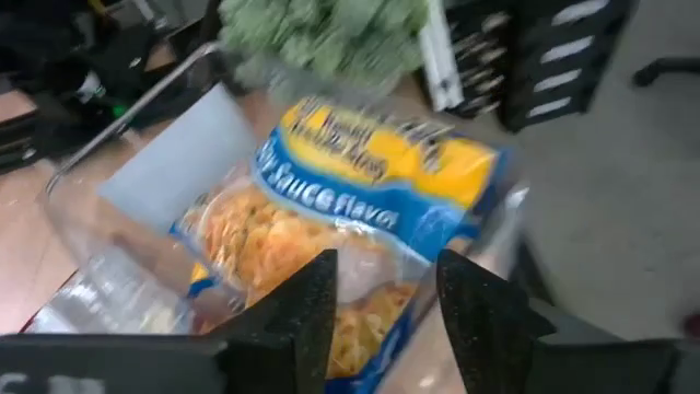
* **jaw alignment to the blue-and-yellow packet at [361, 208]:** Left by 0.7 cm, then up by 0.6 cm
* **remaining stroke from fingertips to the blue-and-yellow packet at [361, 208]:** 3.0 cm
